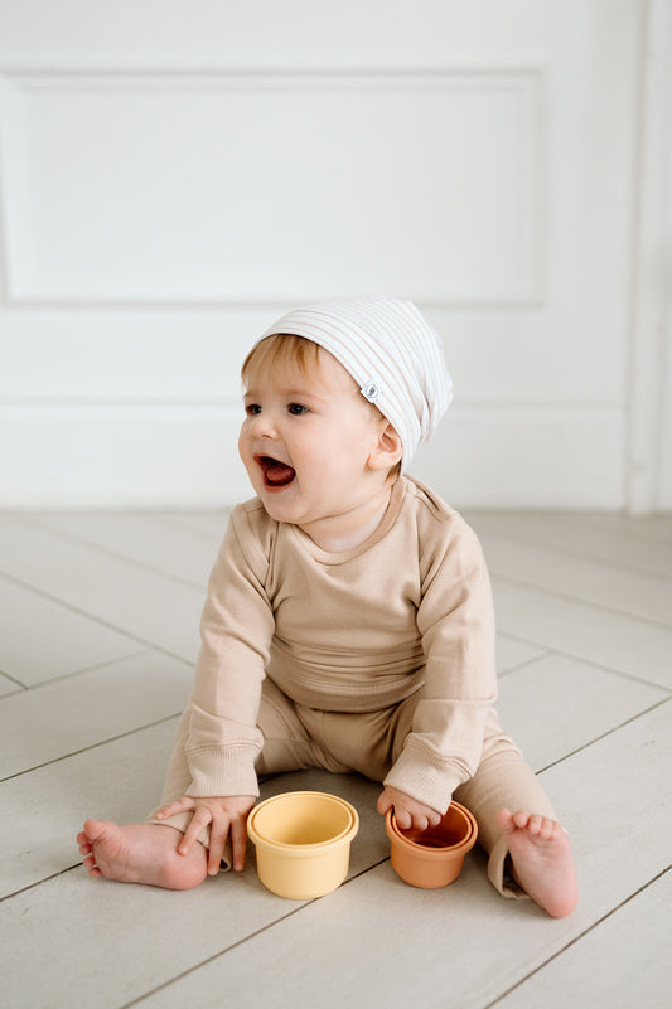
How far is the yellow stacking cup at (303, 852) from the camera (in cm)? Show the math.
Edges: (246, 828), (358, 828)
Real size ≈ 9.1 cm
Size in the image = 358 − 246 = 112 px
Focal length ≈ 970 px
Depth = focal length × real size ÷ size in the image = 970 × 9.1 ÷ 112 = 78.8 cm
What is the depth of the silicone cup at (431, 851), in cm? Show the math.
Edges: (386, 834), (477, 834)
Real size ≈ 7.5 cm
Size in the image = 477 − 386 = 91 px
Depth = focal length × real size ÷ size in the image = 970 × 7.5 ÷ 91 = 79.9 cm
